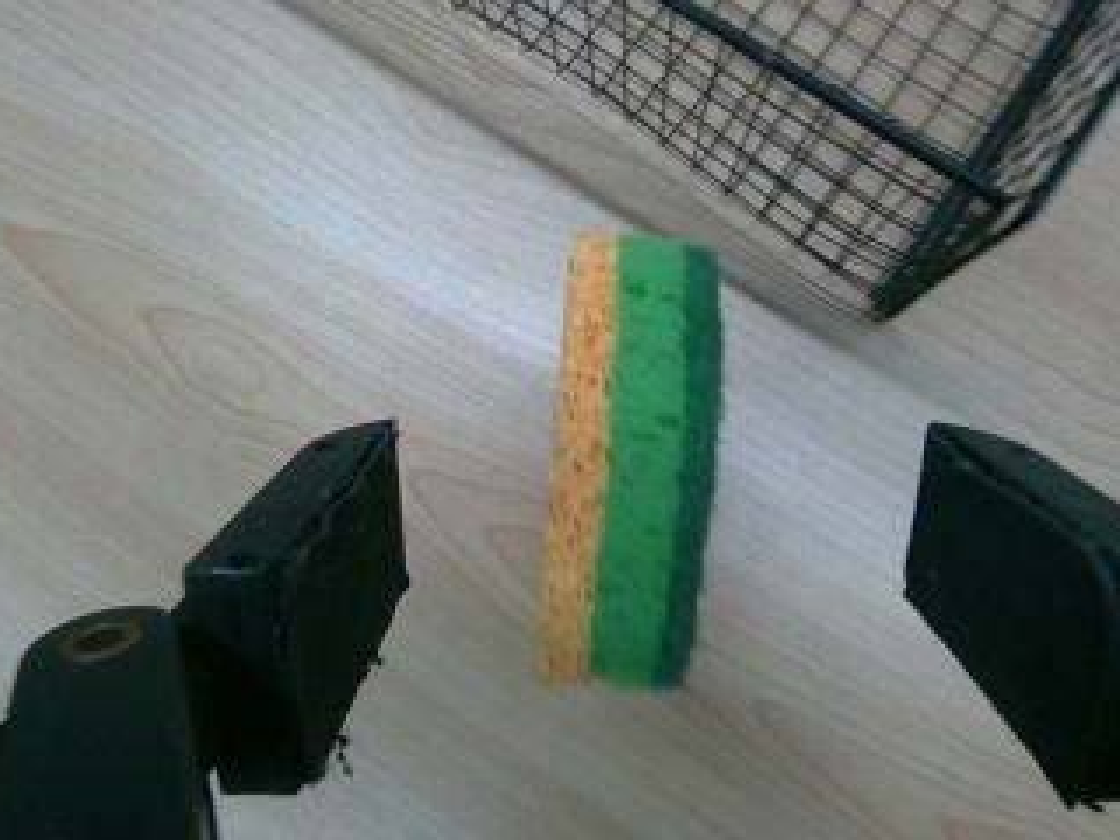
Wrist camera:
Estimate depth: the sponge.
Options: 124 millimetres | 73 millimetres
124 millimetres

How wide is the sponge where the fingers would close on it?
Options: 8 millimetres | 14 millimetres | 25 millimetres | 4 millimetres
25 millimetres

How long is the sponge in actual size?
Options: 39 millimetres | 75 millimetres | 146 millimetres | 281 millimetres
75 millimetres

